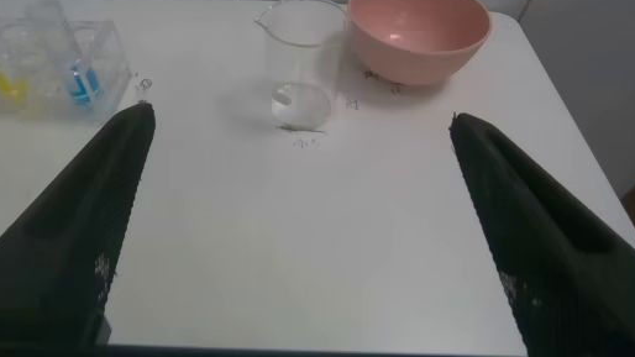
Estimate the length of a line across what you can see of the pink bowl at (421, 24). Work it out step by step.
Actual size ≈ 14.3 cm
Opposite edges: (351, 30), (489, 30)
Size in pixels = 489 - 351 = 138 px
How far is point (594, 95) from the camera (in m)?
0.66
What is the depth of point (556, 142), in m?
0.40
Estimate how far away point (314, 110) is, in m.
0.41
